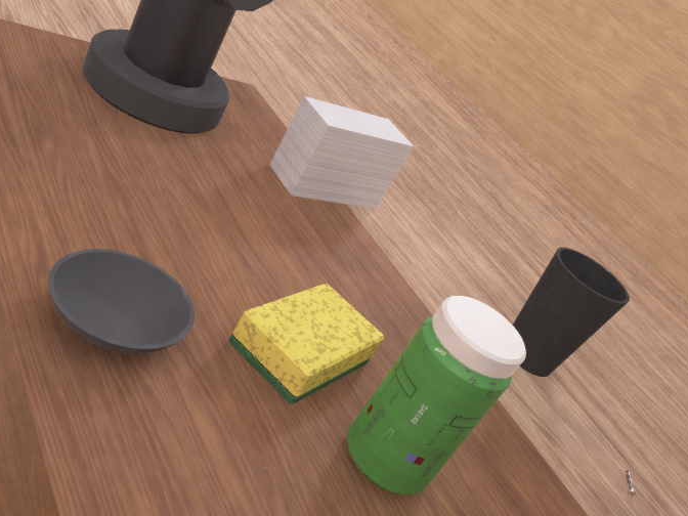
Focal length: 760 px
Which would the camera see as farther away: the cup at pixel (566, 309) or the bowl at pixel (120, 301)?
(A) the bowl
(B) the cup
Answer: (B)
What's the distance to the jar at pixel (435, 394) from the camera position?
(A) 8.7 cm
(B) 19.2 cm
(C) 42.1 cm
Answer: (C)
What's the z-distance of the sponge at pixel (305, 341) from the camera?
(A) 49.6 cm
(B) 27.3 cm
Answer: (A)
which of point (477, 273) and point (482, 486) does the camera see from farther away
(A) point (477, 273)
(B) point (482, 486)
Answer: (A)
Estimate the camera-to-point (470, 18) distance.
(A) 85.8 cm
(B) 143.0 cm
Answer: (B)
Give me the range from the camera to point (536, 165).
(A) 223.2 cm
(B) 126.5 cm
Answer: (B)
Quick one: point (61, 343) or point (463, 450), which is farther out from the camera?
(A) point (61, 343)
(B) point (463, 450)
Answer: (B)
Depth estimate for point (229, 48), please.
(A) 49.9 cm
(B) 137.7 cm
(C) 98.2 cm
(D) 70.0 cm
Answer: (C)
